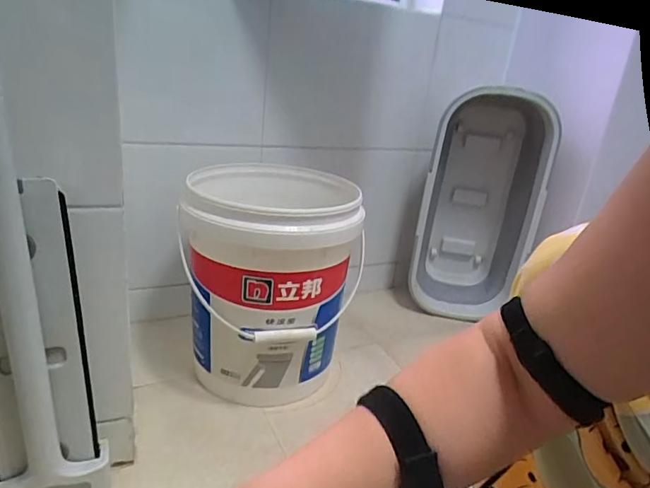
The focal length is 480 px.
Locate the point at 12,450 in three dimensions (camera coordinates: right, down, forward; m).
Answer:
(-0.369, 0.243, 0.563)

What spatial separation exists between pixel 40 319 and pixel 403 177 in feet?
2.913

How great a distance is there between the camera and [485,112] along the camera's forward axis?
1.197 m

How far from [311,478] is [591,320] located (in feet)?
0.633

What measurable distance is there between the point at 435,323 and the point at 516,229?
30.3cm

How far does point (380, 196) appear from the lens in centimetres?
117.5

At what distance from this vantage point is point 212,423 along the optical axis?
761 millimetres

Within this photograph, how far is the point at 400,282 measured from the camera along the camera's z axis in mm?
1327

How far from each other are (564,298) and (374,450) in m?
0.149

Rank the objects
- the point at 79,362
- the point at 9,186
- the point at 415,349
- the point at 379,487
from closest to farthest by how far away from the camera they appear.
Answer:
the point at 379,487, the point at 9,186, the point at 79,362, the point at 415,349

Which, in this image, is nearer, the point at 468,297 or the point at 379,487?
the point at 379,487

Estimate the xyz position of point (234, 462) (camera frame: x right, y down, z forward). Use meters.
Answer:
(-0.128, 0.309, 0.674)

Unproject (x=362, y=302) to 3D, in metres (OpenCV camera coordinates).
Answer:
(0.098, 0.155, 1.265)

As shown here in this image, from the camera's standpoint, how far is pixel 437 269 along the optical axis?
4.345ft

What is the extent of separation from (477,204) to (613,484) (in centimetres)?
93.4

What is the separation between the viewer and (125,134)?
0.863 m

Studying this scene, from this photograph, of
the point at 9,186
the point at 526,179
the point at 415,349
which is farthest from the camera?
the point at 526,179

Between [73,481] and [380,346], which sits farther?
[380,346]

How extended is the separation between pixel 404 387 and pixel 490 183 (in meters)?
1.025

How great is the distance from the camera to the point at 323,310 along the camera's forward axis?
0.787m

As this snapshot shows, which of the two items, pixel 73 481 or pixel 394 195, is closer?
pixel 73 481

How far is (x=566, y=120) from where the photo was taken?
98.4 cm

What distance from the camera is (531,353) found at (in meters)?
0.292
